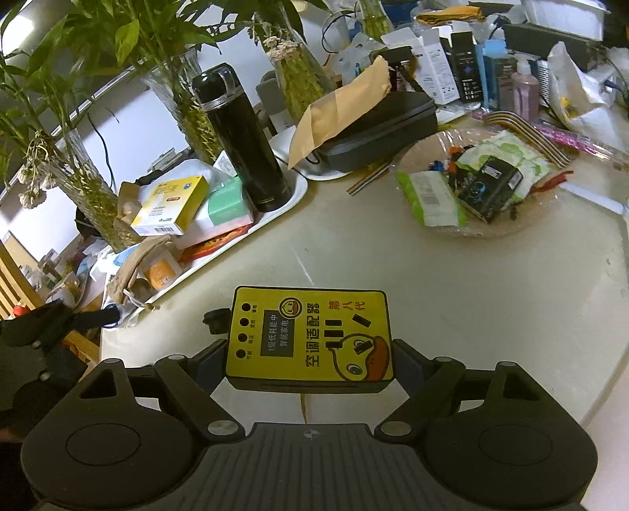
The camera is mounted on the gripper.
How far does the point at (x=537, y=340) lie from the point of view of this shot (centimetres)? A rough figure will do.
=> approximately 20 cm
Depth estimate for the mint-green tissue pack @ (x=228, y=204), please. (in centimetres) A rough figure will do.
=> approximately 41 cm
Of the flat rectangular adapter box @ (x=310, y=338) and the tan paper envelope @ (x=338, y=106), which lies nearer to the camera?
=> the flat rectangular adapter box
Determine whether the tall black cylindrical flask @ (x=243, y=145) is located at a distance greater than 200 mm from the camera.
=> yes
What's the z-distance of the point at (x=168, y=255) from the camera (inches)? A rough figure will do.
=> approximately 16 in
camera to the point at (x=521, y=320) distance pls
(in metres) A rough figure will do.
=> approximately 0.22 m
